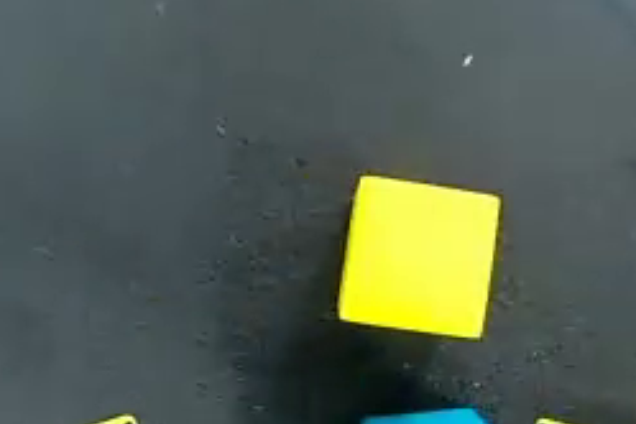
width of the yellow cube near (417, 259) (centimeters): 3.1
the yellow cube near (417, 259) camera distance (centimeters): 10.9
